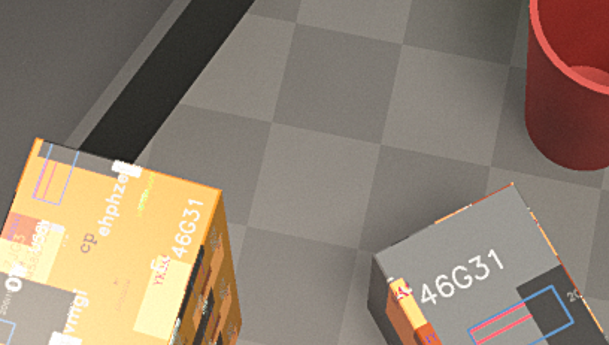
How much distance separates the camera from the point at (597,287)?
~744 mm
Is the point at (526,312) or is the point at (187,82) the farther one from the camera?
The point at (187,82)
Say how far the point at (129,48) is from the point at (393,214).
~140 mm
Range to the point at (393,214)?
~756 mm
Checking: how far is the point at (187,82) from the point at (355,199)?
~90 mm
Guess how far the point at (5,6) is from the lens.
~786 mm
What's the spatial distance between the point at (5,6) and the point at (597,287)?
~290 mm
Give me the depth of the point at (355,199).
~758 mm
